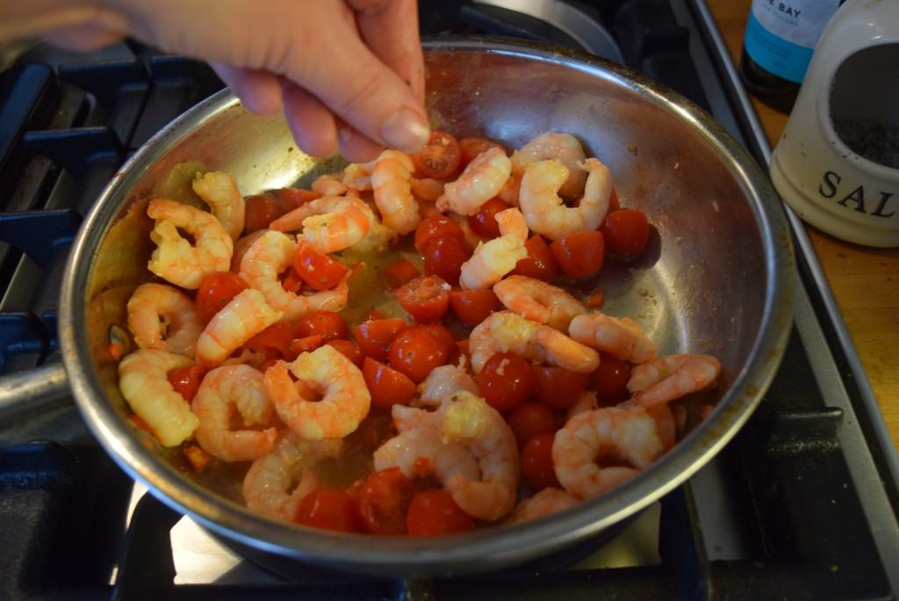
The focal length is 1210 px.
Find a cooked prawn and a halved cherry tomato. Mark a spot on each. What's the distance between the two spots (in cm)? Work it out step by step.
Cooked prawn: at (528, 343), depth ~ 46.9 cm
Halved cherry tomato: at (385, 502), depth ~ 42.9 cm
Gap in the image plane ~ 7.6 cm
Depth gap = 46.9 - 42.9 = 4.0 cm
Total distance = sqrt(gap in the image plane**2 + depth gap**2) = sqrt(7.6**2 + 4.0**2) = 8.6 cm
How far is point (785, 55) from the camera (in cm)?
54.0
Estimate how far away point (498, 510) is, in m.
0.42
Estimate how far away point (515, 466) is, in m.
0.44
